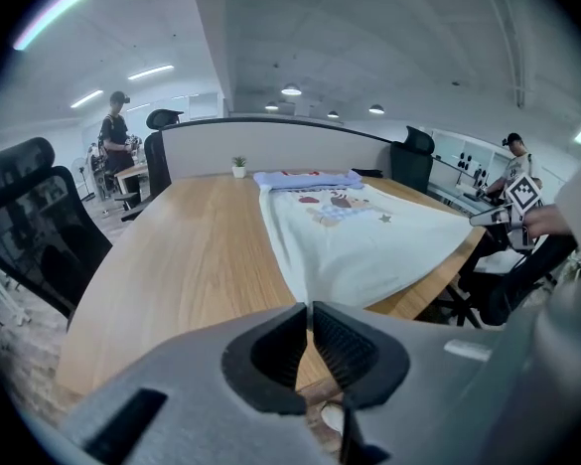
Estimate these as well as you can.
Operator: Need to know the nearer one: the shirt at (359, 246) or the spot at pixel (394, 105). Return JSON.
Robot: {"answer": "shirt at (359, 246)"}
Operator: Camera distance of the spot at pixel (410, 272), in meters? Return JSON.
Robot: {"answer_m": 0.197}
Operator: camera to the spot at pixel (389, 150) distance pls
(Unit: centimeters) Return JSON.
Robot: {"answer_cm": 89.9}
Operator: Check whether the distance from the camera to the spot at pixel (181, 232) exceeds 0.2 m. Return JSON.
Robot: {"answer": true}
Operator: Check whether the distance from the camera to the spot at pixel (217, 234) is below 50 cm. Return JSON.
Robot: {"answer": true}
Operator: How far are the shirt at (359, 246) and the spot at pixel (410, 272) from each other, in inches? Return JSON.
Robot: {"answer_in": 3.9}
